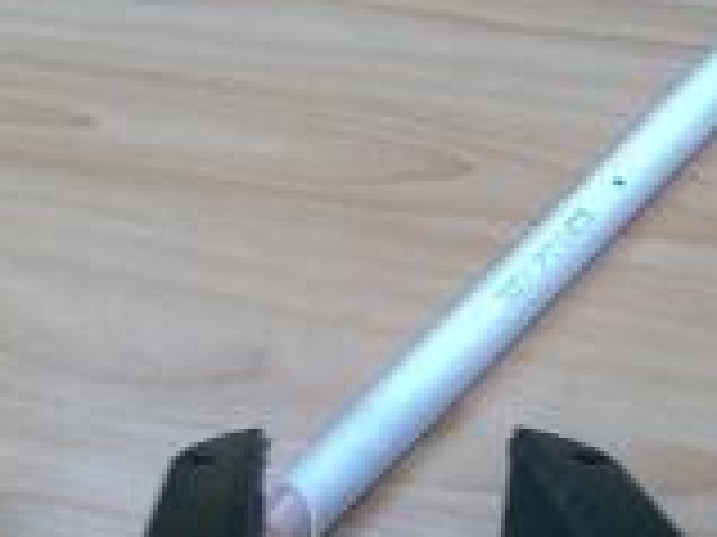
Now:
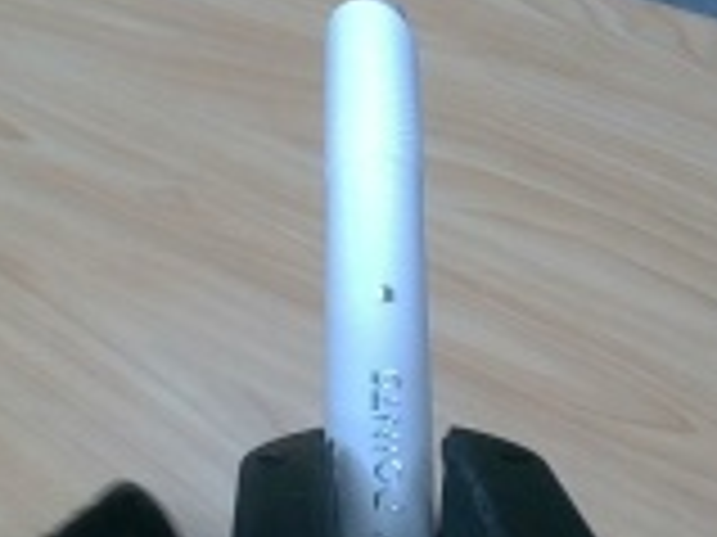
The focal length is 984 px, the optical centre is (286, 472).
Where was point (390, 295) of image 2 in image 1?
moved
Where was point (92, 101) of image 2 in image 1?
out of view
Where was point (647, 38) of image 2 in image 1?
out of view
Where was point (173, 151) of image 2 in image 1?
out of view
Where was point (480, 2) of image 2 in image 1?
out of view
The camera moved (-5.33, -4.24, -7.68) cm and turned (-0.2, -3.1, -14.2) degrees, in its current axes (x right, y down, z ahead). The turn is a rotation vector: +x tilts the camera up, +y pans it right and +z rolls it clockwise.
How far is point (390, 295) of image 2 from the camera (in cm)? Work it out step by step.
In image 1: it moved, so can't triangulate
Estimated depth ≈ 10.5 cm
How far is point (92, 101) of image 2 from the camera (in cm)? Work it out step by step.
In image 1: out of view, so can't triangulate
Estimated depth ≈ 40.1 cm
